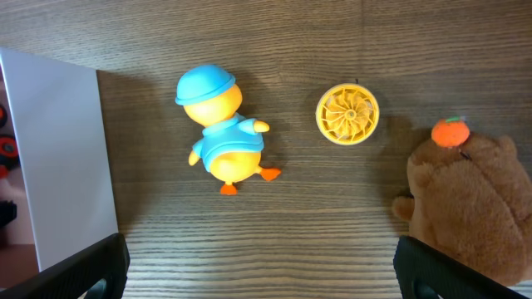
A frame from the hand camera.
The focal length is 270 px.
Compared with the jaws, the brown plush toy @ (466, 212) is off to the right.
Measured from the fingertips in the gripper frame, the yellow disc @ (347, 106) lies 6.9 cm right, 1.0 cm up and 14.6 cm forward.
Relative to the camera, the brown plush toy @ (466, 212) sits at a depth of 17.7 cm.
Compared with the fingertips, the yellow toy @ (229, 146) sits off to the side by 2.8 cm left.
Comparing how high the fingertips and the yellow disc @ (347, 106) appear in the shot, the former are lower.
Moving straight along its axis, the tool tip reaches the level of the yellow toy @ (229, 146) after 12.7 cm.
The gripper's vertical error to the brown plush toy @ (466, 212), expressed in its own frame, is 4.1 cm down.
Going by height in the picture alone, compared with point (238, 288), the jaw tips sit higher.
